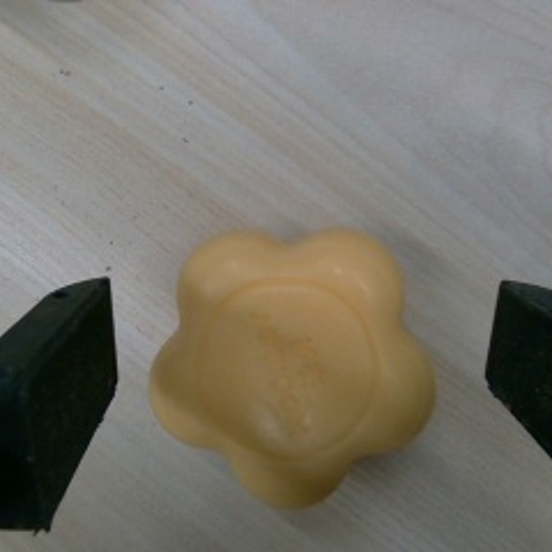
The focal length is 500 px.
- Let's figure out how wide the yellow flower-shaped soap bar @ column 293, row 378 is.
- 5.7 centimeters
